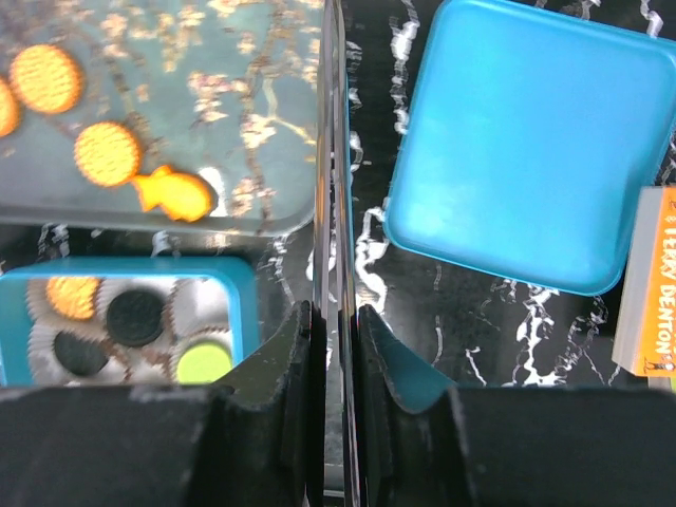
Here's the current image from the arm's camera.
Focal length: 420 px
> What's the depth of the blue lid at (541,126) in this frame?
12.0 inches from the camera.
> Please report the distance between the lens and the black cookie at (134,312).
Roughly 12.8 inches from the viewpoint.
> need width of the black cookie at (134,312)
Maybe 1.6 inches.
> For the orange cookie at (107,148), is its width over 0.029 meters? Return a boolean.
True
